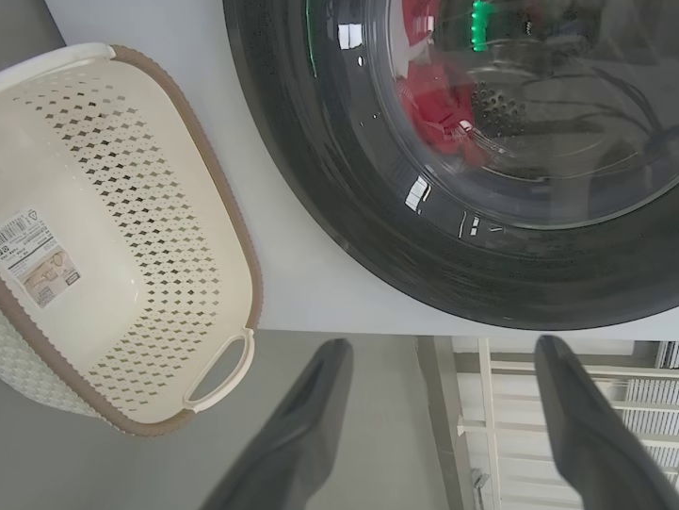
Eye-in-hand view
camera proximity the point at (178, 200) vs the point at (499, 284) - The point at (499, 284)
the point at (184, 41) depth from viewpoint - 45.9 cm
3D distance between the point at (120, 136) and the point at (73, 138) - 4.9 cm
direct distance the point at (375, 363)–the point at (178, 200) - 88.8 cm
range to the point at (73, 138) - 52.0 cm
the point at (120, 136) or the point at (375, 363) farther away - The point at (375, 363)
